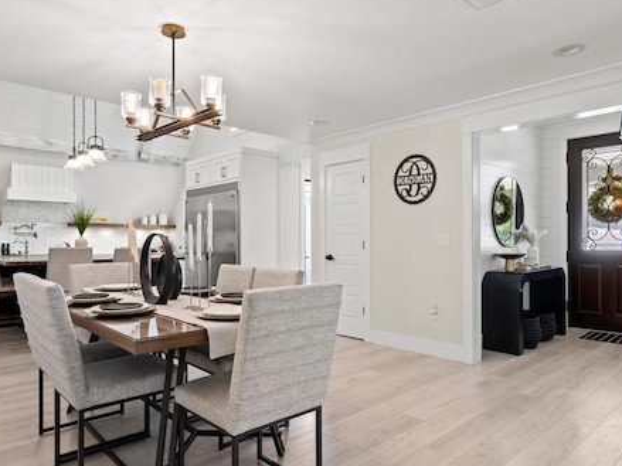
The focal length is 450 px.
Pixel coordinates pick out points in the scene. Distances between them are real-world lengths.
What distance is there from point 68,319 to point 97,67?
6.94 feet

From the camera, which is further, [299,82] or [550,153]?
[550,153]

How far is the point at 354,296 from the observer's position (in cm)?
513

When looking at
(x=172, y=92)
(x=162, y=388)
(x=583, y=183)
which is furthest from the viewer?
(x=583, y=183)

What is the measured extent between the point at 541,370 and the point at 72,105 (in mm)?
7901

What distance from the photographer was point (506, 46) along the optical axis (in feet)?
9.54

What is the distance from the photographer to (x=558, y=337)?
499 centimetres

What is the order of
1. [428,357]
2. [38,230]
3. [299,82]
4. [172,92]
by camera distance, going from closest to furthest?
[172,92]
[299,82]
[428,357]
[38,230]

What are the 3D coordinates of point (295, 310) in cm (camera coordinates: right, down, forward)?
(-6, 30, 172)

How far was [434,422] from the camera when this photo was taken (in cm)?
270

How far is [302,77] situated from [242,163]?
3.02 metres

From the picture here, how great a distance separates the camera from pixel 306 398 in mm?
1889

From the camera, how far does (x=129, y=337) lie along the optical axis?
1739 mm

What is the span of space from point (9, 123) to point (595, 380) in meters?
8.45

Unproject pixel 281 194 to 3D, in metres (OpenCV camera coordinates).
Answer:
(-0.44, -0.57, 6.81)

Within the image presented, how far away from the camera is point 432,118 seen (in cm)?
441

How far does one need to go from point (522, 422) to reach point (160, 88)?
2.97 m

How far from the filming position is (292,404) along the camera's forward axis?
1838mm

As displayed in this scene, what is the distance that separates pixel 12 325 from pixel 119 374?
452 centimetres

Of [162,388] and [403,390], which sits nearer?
[162,388]

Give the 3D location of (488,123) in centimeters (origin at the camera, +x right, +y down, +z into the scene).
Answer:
(157, -97, 399)

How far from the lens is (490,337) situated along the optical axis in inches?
176

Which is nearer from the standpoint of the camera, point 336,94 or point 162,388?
point 162,388
